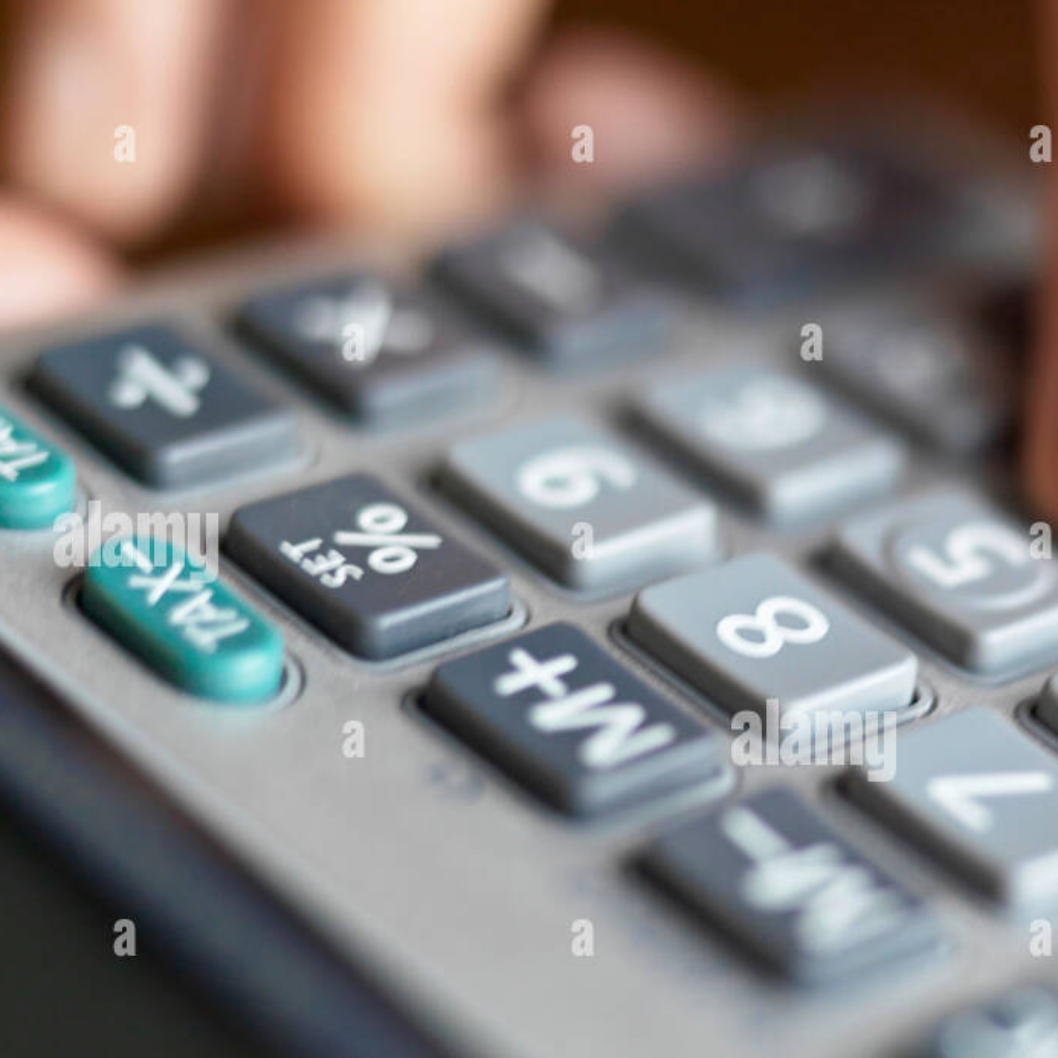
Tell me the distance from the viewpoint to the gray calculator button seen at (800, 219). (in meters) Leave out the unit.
0.217
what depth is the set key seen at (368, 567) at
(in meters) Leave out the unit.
0.176
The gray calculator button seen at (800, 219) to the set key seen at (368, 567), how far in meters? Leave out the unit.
0.052
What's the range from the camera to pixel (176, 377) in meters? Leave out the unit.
0.188
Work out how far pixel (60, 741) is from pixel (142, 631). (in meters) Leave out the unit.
0.006
